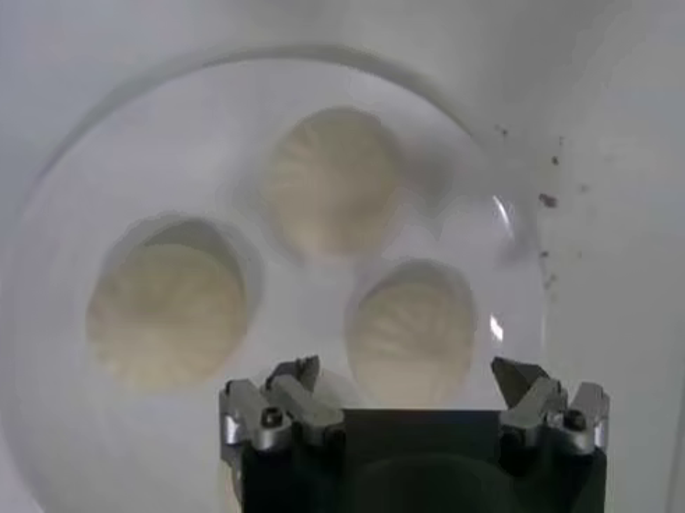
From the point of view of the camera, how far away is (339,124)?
0.892ft

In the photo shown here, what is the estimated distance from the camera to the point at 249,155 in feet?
0.89

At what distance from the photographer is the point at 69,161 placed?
253mm

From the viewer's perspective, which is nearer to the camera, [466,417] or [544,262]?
[466,417]

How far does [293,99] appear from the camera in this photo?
0.872 ft

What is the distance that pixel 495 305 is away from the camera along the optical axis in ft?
0.98

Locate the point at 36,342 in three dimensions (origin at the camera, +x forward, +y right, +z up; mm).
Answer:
(261, -164, -46)

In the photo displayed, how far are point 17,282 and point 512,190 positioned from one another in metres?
0.29

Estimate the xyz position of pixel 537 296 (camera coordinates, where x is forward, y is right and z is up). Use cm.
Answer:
(30.0, 13.3, -2.7)

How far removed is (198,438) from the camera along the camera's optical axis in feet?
0.92

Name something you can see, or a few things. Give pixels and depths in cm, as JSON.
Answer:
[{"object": "plate", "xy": [62, 211], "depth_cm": 25.5}]

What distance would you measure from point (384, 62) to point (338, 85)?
1.61 inches

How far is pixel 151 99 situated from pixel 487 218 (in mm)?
209

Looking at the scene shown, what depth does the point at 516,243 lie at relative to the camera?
0.30m

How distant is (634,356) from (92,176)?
37.2cm

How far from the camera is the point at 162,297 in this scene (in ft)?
0.88

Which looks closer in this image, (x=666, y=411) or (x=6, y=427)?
(x=6, y=427)

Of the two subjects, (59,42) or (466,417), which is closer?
(466,417)
